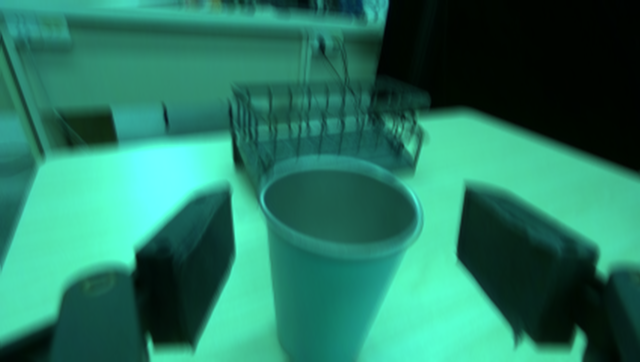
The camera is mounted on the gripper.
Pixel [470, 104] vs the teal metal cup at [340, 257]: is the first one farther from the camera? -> yes
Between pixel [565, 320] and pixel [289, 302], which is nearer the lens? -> pixel [565, 320]
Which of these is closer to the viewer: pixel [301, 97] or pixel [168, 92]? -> pixel [168, 92]
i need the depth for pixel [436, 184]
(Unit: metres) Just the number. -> 0.437
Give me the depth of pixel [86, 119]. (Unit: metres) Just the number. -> 1.685
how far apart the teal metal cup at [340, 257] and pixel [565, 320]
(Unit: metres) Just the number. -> 0.080
